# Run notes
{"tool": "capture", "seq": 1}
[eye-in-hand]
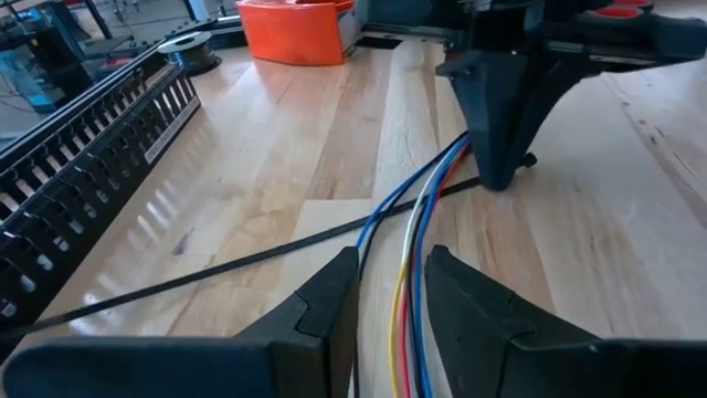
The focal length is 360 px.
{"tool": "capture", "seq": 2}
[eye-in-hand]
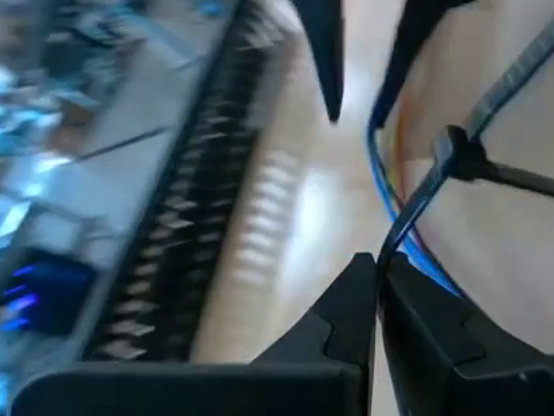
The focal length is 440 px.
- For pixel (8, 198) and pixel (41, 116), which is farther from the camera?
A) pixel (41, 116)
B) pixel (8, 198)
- A
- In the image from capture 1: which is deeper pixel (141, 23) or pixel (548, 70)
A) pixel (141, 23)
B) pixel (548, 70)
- A
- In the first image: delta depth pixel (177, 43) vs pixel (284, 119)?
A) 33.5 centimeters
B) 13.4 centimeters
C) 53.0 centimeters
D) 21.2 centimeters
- B
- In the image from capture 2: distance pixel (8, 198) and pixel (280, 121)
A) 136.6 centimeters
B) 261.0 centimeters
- B
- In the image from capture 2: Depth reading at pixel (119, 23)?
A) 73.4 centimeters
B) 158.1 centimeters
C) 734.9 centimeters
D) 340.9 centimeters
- D
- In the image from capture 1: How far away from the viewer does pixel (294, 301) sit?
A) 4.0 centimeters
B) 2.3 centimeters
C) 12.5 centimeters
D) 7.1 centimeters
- D
